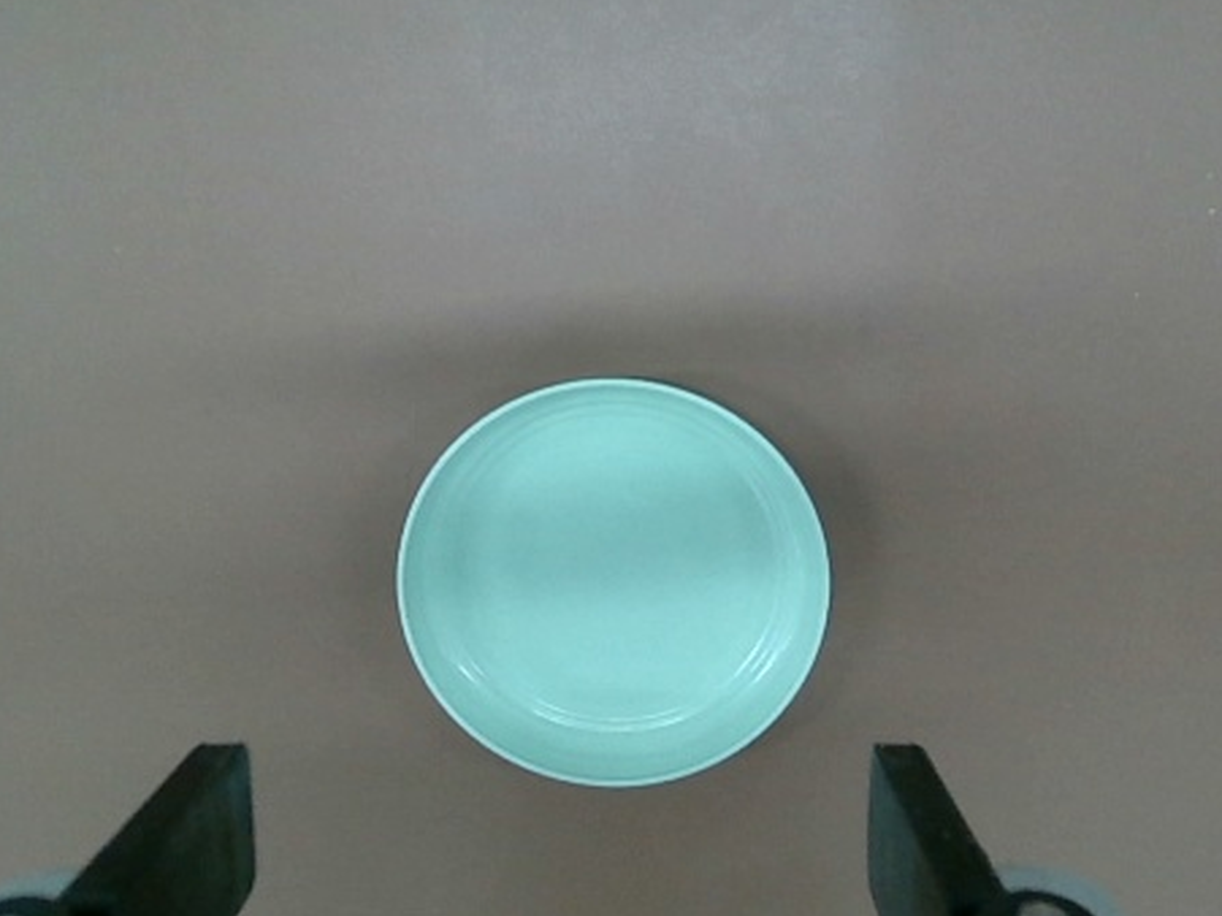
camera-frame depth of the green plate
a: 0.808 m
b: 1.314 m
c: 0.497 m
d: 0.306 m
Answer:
c: 0.497 m
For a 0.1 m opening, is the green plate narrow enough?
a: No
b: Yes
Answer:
a: No
